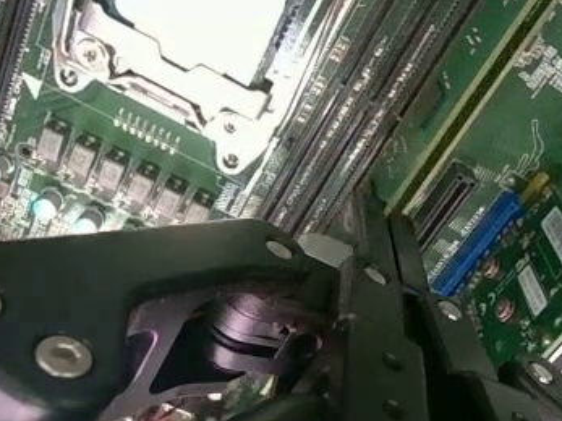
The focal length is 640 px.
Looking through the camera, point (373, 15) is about 0.189 m away.
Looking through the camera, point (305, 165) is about 0.213 m away.
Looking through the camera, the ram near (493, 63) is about 0.166 m away.
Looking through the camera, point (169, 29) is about 0.193 m away.
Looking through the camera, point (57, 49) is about 0.205 m away.
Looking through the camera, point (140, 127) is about 0.214 m away.
